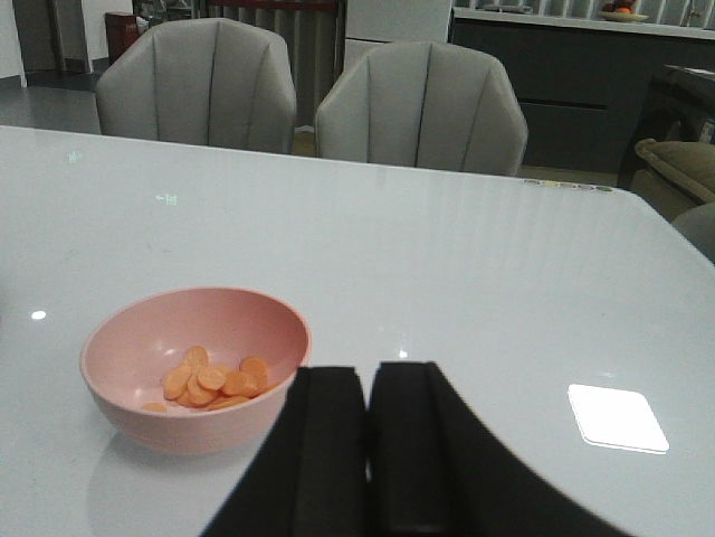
the bowl at column 142, row 341 sideways correction - 14 cm to the left
jaw tips to the bowl at column 142, row 341 forward along the approach axis - 22 cm
